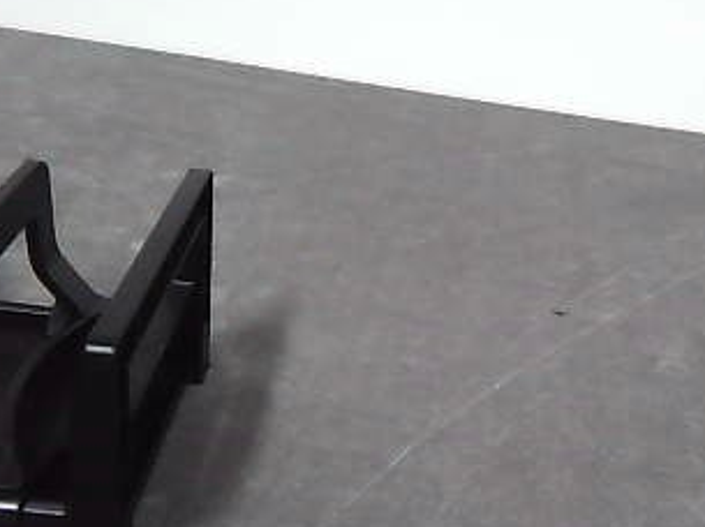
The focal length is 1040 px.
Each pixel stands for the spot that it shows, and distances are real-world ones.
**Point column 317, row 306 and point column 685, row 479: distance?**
0.171 metres

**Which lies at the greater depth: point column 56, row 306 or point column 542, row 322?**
point column 542, row 322

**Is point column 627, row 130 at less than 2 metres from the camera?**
yes

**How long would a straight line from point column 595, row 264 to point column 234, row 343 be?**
0.197 metres

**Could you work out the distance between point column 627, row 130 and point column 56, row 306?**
0.462 metres

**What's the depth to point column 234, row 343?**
0.414 metres

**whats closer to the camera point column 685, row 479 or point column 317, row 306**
point column 685, row 479

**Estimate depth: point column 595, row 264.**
0.513 metres

